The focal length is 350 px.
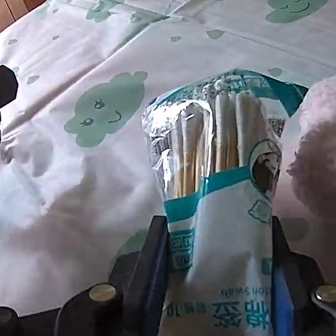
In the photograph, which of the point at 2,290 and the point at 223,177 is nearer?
the point at 223,177

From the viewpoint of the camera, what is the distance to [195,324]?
0.093 metres

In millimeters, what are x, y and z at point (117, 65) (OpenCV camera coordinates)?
(-37, -72, 243)

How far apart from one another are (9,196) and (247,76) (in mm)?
149

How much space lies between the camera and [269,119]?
114mm

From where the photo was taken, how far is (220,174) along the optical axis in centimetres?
10.4

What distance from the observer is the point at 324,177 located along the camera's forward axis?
0.112 meters

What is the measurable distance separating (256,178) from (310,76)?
0.119 meters

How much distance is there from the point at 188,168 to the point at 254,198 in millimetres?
25

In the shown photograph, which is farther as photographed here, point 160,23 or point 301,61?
point 160,23

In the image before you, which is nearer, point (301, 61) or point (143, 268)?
point (143, 268)

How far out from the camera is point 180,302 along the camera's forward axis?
0.097m

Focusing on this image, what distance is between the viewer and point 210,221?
10.0 cm

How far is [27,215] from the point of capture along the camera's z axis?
0.178m

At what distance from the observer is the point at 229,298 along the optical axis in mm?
92

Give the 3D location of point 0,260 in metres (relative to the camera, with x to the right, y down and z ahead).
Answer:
(-0.088, 0.049, 0.164)

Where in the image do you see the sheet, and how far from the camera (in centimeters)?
[72, 200], 17.6 centimeters

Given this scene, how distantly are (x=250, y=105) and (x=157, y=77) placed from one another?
0.400 feet
